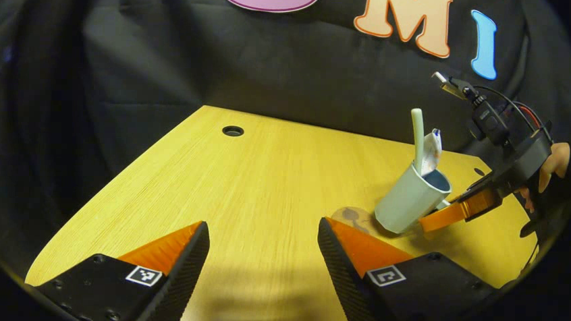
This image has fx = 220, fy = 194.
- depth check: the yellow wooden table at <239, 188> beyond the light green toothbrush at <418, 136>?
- Yes
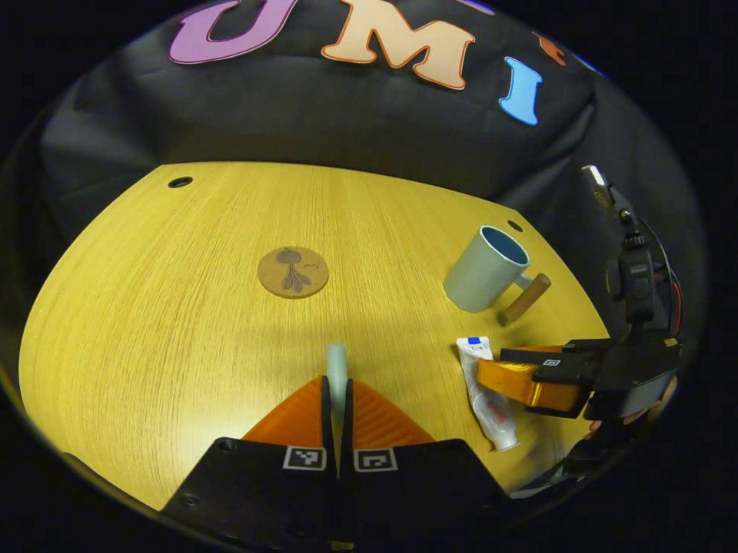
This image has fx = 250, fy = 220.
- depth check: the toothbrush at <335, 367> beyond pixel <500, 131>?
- No
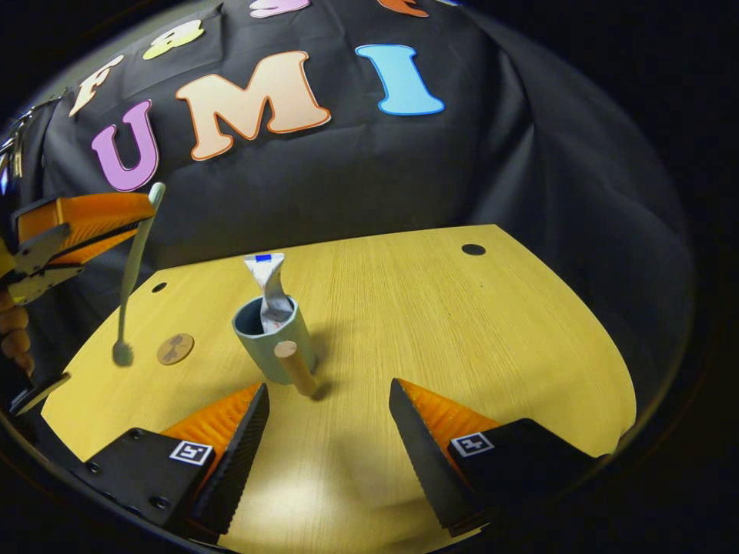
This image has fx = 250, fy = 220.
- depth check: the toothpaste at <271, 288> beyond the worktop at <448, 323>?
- No
